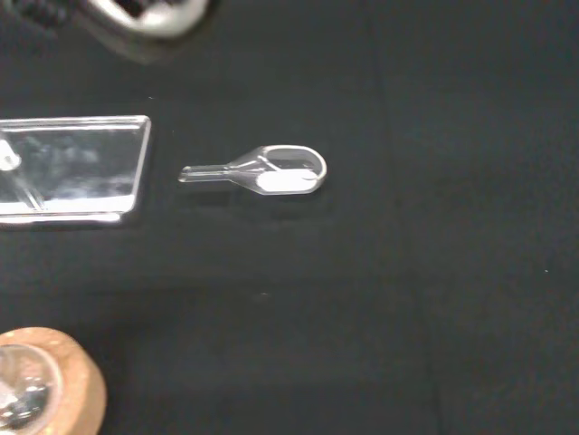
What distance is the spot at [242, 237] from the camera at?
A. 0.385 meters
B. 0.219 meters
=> A. 0.385 meters
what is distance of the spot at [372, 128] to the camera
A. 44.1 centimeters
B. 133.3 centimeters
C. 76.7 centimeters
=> A. 44.1 centimeters
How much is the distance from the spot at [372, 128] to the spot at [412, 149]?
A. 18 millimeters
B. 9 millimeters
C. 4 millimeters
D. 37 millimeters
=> D. 37 millimeters
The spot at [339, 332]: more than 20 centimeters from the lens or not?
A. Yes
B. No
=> A. Yes
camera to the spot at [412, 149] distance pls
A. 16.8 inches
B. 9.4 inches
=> A. 16.8 inches
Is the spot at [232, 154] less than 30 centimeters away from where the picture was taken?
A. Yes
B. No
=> B. No
